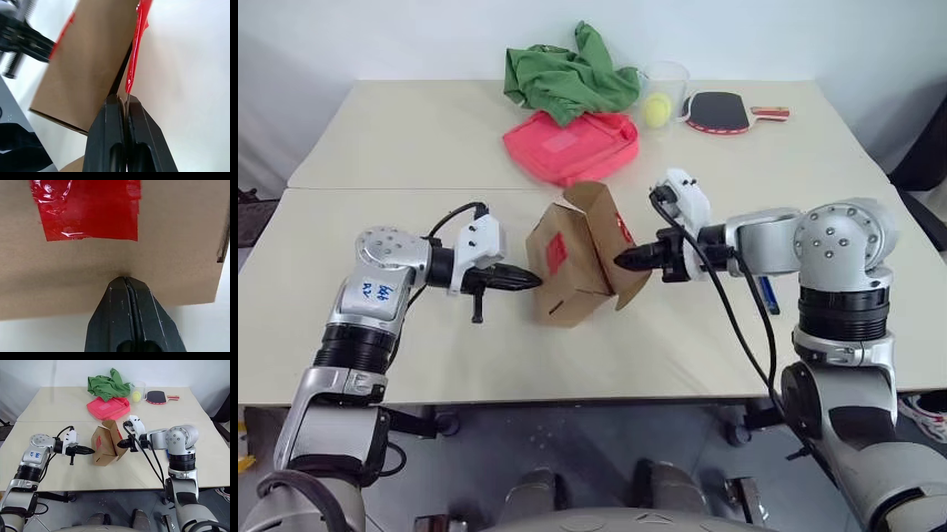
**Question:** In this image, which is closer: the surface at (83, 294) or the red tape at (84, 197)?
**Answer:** red tape at (84, 197)

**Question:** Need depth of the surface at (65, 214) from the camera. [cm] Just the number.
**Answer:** 7

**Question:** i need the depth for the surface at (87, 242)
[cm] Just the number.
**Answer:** 8

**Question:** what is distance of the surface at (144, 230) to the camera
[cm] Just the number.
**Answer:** 8

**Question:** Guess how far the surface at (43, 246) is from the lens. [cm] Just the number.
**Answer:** 8

